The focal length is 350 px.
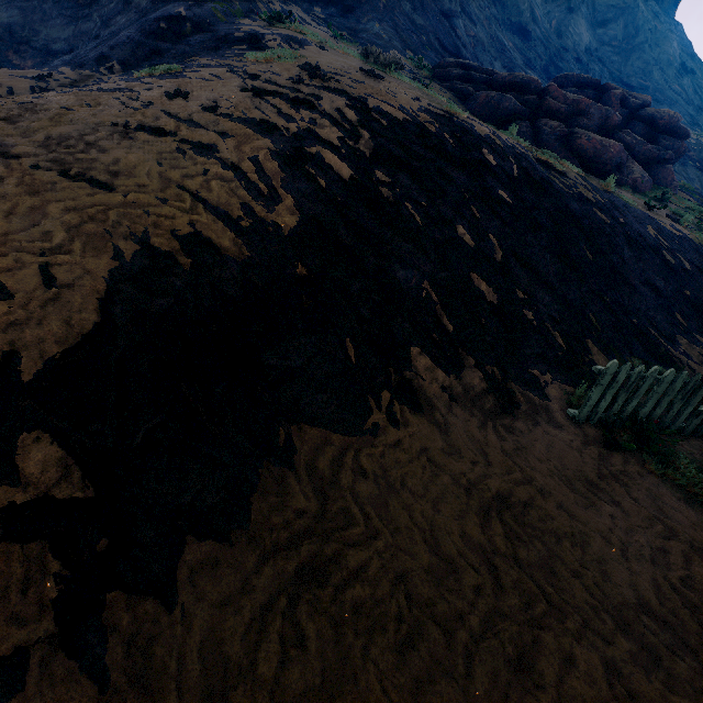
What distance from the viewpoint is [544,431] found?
461cm

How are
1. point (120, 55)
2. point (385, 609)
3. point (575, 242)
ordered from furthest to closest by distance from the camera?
point (120, 55) → point (575, 242) → point (385, 609)

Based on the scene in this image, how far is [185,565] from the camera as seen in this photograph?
2.11 meters

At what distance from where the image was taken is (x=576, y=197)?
1005cm

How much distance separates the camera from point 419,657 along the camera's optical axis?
81.9 inches

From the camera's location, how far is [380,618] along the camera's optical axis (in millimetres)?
2209

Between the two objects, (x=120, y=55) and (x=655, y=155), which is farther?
(x=655, y=155)

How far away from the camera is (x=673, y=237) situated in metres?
11.7

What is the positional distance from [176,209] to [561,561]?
484cm

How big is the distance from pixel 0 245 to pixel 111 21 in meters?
20.5

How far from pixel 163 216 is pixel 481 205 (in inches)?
247

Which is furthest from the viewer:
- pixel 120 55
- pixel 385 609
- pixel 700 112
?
pixel 700 112

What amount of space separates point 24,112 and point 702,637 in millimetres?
8941

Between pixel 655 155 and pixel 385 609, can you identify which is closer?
pixel 385 609

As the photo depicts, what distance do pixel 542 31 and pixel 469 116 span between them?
38761 mm

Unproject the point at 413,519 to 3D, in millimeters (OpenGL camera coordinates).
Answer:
(521, -1407, -2953)

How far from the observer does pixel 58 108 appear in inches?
195

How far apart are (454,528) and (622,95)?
84.2ft

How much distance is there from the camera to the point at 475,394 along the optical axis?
4613 millimetres

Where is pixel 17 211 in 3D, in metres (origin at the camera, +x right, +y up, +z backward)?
(-2.71, 1.14, -2.85)

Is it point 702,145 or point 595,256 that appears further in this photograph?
point 702,145

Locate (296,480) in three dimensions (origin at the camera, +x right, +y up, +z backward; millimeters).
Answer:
(-470, -1094, -2979)

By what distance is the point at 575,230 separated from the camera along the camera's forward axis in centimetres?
876
